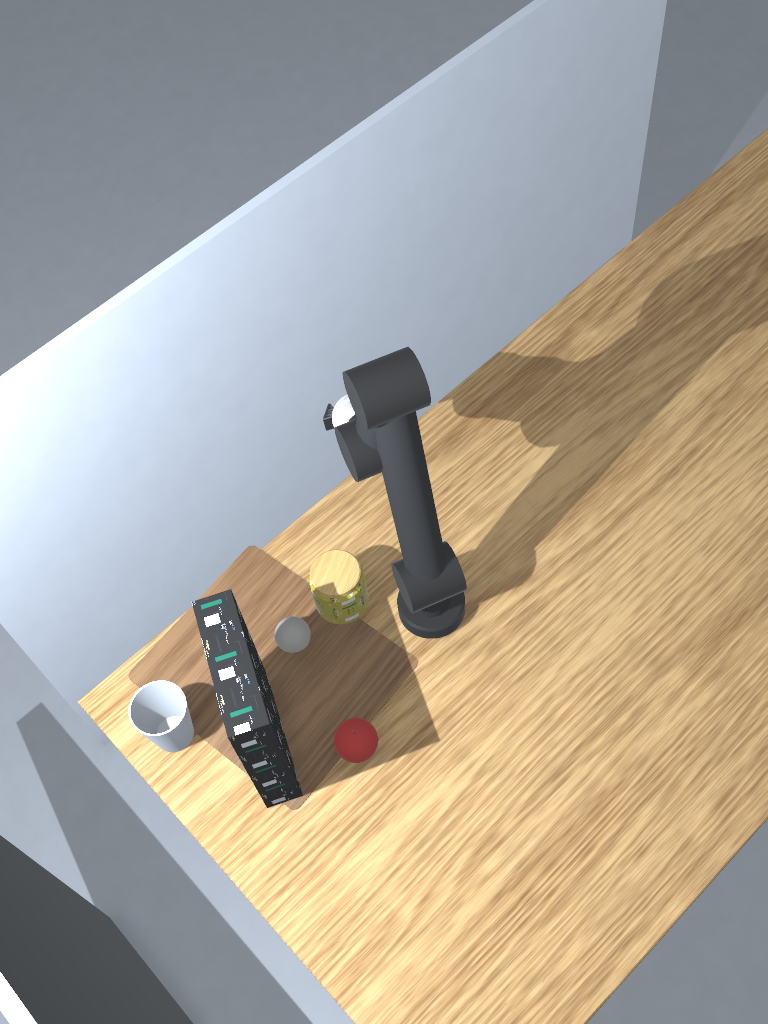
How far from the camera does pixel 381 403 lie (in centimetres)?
143.9

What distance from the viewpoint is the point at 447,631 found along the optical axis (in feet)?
5.896

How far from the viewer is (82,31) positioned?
13.335 ft

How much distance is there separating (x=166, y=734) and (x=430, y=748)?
1.283ft

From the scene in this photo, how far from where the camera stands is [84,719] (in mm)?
2528

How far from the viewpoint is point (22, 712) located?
2727mm

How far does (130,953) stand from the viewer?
2.293m

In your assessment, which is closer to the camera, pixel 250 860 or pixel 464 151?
pixel 250 860

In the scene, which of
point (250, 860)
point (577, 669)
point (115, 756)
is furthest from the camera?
point (115, 756)

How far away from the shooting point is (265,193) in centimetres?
191.5

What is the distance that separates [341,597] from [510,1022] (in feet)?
2.101

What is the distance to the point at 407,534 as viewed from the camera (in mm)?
1633

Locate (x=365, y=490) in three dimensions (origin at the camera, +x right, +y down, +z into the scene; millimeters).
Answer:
(-32, -37, 1964)

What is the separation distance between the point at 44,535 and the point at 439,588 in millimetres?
764

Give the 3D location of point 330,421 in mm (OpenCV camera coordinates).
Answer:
(-81, -137, 1729)

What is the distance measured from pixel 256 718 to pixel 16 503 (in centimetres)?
72.4

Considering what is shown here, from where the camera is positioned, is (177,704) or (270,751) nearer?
(270,751)
